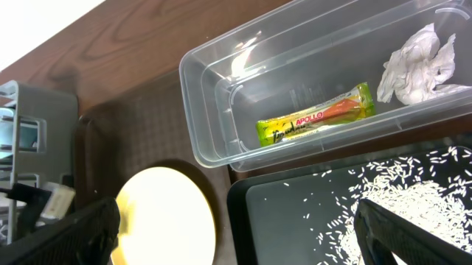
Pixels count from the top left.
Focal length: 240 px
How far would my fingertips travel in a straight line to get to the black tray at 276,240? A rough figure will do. 9 inches.
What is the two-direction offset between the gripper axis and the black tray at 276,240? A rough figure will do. Right by 2 inches / down by 7 inches.
